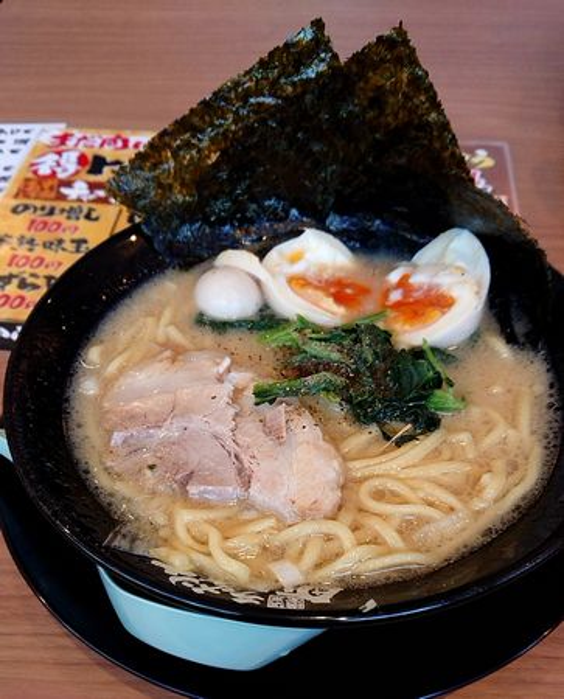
The distance from the camera to the green vegetable topping is 18.0 inches.
The photo places the chashu pork slice at (x=176, y=427) at a depth of 17.3 inches.
From the lens, pixel (x=218, y=106) is about 19.3 inches away.
From where the picture was taken, pixel (x=146, y=247) is about 20.2 inches away.
The Euclidean distance from the chashu pork slice at (x=176, y=427) to the green vegetable topping at (x=364, y=375) measures 2.8 inches.
